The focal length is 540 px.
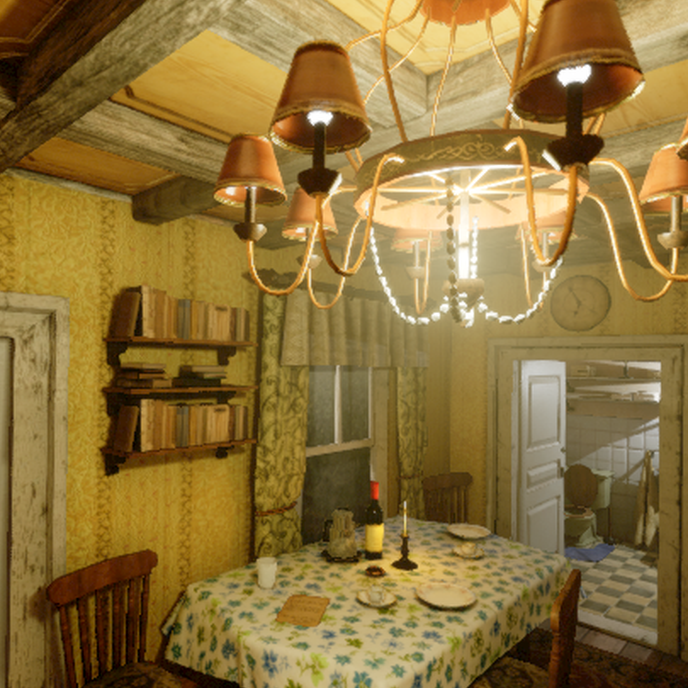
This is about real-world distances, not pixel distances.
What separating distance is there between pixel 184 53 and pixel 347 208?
1.29 meters

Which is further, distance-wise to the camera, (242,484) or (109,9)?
(242,484)

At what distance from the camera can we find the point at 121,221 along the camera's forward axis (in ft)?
8.92

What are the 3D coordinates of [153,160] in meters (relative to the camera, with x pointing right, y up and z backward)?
(-0.71, 0.68, -1.99)

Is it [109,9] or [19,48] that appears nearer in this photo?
[109,9]

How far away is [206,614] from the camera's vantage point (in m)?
2.63

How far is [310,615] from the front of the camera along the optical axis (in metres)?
2.52

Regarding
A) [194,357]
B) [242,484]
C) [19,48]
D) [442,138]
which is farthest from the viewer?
[242,484]

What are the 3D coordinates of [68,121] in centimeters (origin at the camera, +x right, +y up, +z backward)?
(-85, 68, -163)

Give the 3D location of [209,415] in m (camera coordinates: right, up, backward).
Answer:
(-0.72, -0.38, -2.83)

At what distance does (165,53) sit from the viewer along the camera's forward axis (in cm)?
128

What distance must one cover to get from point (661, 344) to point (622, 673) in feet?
7.54

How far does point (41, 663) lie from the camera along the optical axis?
236cm

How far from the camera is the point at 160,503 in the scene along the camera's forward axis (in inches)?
112

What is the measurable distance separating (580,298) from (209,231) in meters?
3.04

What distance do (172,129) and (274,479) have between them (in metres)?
2.09

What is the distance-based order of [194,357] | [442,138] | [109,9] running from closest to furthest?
[442,138], [109,9], [194,357]

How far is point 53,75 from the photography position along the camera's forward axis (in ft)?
4.53

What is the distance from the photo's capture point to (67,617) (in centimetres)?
229

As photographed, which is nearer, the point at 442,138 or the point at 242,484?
the point at 442,138

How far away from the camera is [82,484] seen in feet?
8.31

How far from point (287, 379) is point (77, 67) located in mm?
2299

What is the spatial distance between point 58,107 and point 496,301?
4.11m
